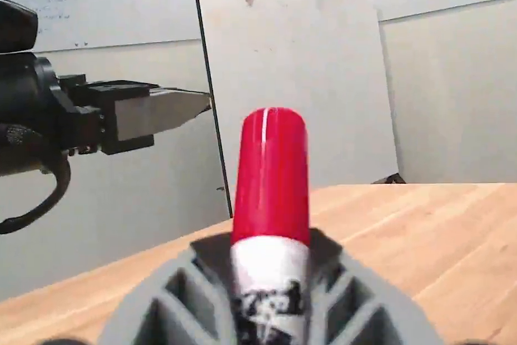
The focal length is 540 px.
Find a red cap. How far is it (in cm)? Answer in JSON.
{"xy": [272, 194], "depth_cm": 12.9}
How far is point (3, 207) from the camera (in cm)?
190.3
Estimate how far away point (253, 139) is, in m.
0.144
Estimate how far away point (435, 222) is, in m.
0.838
